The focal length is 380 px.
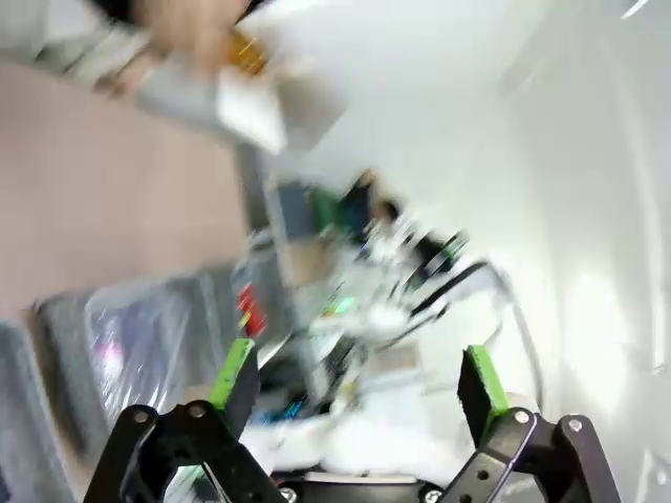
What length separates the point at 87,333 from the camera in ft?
1.08

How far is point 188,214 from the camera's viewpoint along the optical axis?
2.563ft

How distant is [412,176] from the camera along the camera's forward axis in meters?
3.57

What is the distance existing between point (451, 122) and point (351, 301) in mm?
2102

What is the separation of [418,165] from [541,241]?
4.659 ft

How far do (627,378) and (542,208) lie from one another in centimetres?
172.0

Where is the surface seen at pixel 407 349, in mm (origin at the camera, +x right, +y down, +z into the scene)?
(570, 732, 2918)

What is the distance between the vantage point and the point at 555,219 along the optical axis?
3001 millimetres

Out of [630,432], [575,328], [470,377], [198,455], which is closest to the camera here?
[198,455]

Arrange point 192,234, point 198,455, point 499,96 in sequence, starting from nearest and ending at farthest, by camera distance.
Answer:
point 198,455
point 192,234
point 499,96

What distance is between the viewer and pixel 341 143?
3675mm

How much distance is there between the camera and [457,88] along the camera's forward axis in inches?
132.13

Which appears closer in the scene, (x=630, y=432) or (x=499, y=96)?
(x=630, y=432)

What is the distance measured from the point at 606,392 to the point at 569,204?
164.3 cm

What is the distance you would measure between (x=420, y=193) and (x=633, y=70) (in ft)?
7.43

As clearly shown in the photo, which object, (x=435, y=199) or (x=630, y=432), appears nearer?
(x=630, y=432)

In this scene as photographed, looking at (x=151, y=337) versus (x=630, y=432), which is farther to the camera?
(x=630, y=432)

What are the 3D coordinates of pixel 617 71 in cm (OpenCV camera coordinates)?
(186.8, -123.0, 180.0)

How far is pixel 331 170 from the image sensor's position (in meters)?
3.71

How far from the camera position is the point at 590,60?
1992mm

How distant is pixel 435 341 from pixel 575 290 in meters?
1.38

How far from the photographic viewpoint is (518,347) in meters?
3.35

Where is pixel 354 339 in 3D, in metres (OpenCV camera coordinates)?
(0.126, 0.528, 2.411)
